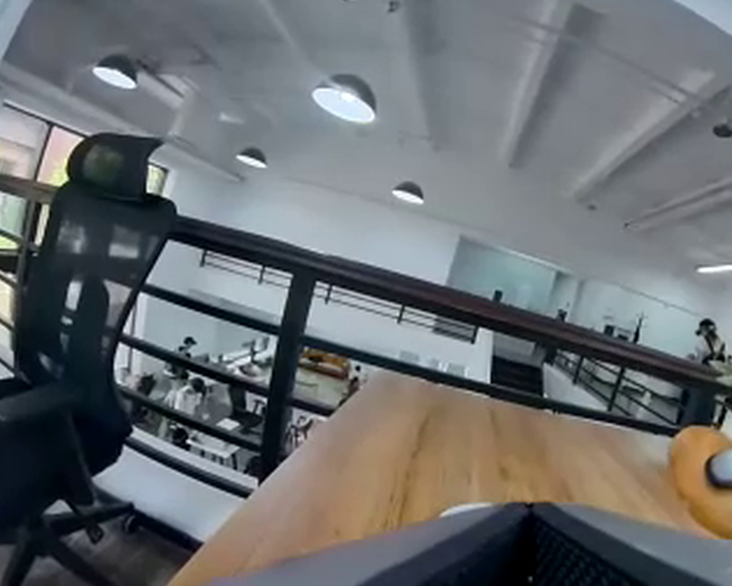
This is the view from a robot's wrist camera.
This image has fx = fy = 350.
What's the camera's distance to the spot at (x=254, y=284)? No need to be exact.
23ft from the camera.

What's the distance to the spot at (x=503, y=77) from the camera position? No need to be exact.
Estimated at 12ft.

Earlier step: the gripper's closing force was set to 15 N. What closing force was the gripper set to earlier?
The gripper's closing force was set to 15 N.

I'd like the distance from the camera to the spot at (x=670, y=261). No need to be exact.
Maybe 15ft.

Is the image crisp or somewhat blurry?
Somewhat blurry

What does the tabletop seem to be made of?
The tabletop seems to be made of wood.

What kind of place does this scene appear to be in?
An upper level of an open office

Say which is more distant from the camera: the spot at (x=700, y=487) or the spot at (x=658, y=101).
The spot at (x=658, y=101) is the farther one.

